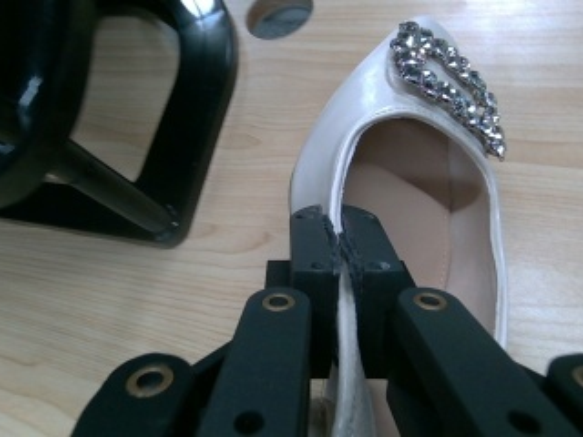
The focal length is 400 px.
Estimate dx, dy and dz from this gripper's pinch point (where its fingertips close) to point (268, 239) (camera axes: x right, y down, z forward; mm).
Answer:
(-23, 5, 103)

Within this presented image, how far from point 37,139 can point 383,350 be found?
0.438 feet

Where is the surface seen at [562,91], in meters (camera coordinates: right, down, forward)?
(0.141, -0.066, 0.203)

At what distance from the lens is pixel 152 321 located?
0.217m

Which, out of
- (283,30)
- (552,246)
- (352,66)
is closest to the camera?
(552,246)

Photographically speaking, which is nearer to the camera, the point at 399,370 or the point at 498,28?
the point at 399,370

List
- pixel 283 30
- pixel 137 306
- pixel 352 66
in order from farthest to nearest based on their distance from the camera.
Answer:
pixel 283 30
pixel 352 66
pixel 137 306

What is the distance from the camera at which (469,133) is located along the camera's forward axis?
0.152 meters

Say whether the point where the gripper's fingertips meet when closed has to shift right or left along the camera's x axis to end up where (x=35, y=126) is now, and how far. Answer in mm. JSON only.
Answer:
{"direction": "left", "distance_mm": 98}

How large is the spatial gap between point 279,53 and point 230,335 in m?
0.181

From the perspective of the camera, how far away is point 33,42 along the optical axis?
13.4cm

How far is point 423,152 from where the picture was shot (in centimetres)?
16.8

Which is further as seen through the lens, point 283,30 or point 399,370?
point 283,30

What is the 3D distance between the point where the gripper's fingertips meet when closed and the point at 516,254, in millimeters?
116

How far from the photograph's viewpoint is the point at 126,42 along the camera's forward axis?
308mm

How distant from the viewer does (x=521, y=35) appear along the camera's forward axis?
22.1cm

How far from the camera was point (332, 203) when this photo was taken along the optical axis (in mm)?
110

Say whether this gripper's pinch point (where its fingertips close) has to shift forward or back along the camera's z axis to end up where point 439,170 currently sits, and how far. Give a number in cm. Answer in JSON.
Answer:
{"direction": "forward", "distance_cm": 5.9}

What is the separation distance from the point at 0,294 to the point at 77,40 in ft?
0.631

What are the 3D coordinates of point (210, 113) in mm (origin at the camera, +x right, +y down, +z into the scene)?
(-50, -65, 246)

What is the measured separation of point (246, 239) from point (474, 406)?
0.178 m

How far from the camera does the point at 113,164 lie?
0.265 m

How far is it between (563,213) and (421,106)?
100 millimetres

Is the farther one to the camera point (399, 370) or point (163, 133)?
point (163, 133)

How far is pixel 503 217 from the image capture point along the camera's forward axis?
0.188 metres

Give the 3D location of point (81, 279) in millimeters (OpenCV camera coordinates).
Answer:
(-127, 37, 239)

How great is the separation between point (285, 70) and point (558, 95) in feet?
0.513
